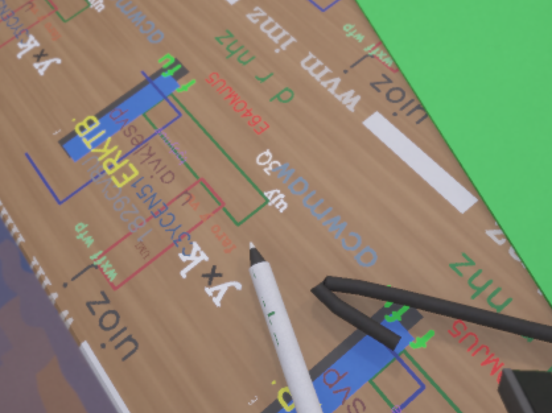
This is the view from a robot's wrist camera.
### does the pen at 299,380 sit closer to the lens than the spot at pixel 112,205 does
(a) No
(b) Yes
(b) Yes

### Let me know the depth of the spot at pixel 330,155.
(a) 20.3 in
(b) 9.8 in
(b) 9.8 in

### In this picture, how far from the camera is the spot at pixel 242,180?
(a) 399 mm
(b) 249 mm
(b) 249 mm

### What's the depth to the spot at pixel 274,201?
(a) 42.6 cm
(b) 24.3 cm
(b) 24.3 cm

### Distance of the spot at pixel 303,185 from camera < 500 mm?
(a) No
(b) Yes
(b) Yes

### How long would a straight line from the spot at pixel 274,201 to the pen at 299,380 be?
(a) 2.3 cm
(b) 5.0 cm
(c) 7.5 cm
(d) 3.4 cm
(c) 7.5 cm

